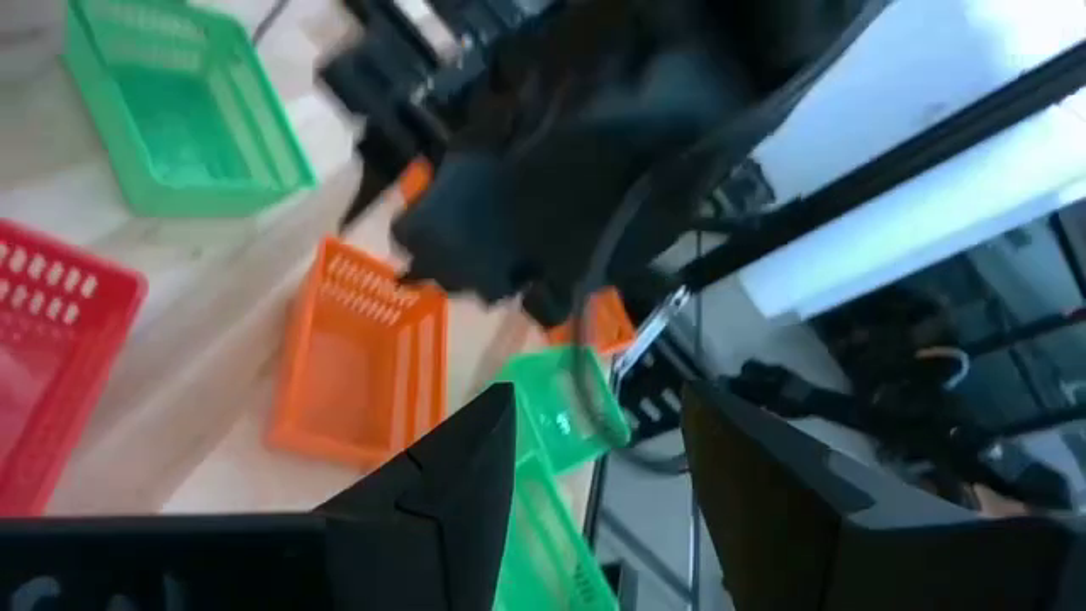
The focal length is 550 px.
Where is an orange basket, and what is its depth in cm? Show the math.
Position in the image: (363, 367)
Opposite edges: (344, 462), (392, 271)
Size in the image = sqrt((392 - 344)^2 + (462 - 271)^2) = 197 px
Real size: about 14.7 cm
Distance = focal length * real size / size in the image = 550 * 14.7 / 197 = 41.0 cm
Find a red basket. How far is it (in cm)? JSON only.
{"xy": [70, 296], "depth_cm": 28.0}
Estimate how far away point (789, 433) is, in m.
0.079
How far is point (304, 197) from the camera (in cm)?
46.5
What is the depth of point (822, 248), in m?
4.456
